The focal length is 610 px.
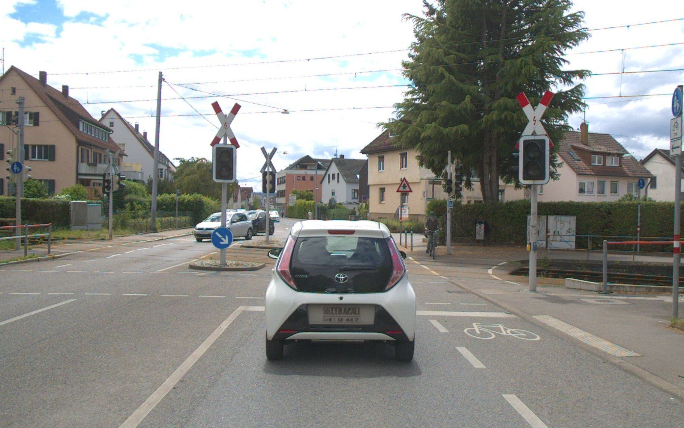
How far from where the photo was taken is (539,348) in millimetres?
7373

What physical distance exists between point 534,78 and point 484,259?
9415mm

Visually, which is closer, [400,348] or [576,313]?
[400,348]

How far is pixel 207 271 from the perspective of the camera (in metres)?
16.3

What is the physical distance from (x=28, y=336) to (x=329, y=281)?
415cm

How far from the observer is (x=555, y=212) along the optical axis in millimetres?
26589

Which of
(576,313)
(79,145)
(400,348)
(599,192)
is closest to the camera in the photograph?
(400,348)

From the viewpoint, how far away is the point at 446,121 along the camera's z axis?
83.1 ft

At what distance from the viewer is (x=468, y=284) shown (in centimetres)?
1473

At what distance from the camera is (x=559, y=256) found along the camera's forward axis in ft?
76.6

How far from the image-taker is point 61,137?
52861mm

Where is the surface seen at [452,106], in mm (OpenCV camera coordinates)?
(4377, -4052, 23970)

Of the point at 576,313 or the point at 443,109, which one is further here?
the point at 443,109

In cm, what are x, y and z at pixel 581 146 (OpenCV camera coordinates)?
(2398, -647, 6052)

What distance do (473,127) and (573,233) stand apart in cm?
604

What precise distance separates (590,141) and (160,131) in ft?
146

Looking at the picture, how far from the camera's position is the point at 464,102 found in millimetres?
23897

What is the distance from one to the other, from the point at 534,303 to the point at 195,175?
2487 inches

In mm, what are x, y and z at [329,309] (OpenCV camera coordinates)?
(-126, 905, 6067)

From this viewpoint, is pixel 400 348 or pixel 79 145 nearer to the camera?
pixel 400 348

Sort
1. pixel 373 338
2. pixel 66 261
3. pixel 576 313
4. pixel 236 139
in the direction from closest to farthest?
pixel 373 338 → pixel 576 313 → pixel 236 139 → pixel 66 261

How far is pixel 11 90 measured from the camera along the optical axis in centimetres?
5235

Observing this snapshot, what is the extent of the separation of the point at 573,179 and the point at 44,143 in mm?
48206
